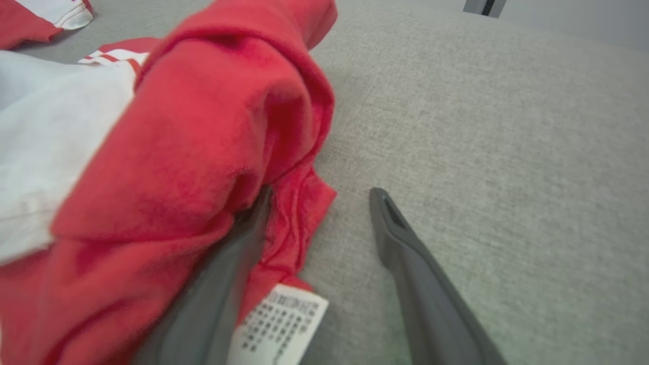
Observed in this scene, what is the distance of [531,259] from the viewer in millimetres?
86

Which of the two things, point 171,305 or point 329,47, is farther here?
point 329,47

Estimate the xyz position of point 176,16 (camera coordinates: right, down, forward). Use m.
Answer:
(-0.141, -0.156, 0.229)

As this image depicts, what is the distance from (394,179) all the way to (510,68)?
4.85 inches

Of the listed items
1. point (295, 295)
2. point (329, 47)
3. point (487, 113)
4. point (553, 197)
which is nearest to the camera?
point (295, 295)

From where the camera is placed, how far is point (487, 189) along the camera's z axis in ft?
0.34

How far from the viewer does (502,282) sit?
8.3cm

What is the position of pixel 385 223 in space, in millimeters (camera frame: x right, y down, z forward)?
(21, 15, 85)

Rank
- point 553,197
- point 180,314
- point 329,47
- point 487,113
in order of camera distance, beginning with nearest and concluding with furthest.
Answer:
point 180,314, point 553,197, point 487,113, point 329,47

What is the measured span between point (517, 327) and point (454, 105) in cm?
10.6

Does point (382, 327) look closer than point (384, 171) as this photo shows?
Yes

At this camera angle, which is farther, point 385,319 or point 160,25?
point 160,25

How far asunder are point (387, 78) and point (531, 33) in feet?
0.49

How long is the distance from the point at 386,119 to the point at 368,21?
4.93 inches

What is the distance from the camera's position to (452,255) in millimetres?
89

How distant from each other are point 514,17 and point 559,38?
12.30 inches

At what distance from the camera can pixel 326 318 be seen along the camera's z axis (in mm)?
81

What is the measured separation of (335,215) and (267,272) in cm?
3.4

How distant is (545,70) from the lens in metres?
0.15

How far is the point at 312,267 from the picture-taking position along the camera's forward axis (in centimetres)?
9.0

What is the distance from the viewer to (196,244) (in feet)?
0.21

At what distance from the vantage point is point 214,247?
74 mm

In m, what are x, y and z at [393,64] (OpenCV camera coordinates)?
(0.045, -0.075, 0.159)
